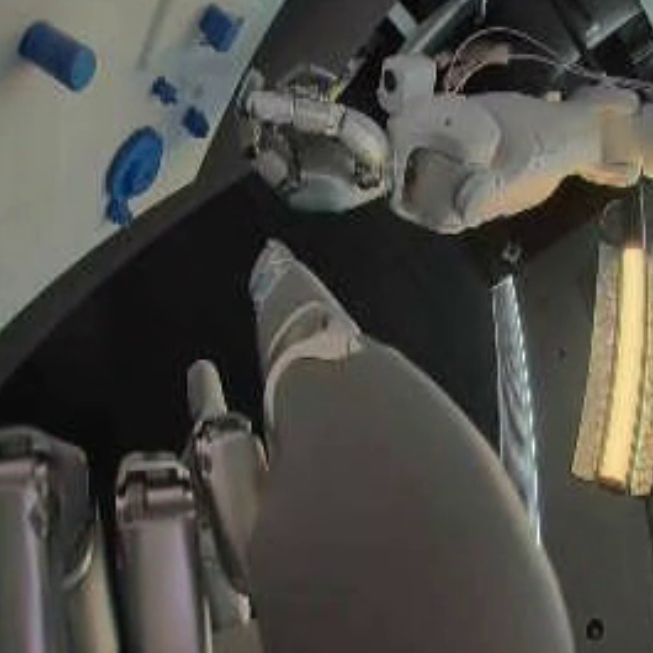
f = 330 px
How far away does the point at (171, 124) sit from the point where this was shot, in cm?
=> 28.5 cm
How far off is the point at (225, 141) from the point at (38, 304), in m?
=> 0.309 m
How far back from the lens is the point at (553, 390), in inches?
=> 67.1 in
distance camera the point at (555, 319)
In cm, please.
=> 203.6 cm
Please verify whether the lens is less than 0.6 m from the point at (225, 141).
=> yep
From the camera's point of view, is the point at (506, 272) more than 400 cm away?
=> nope
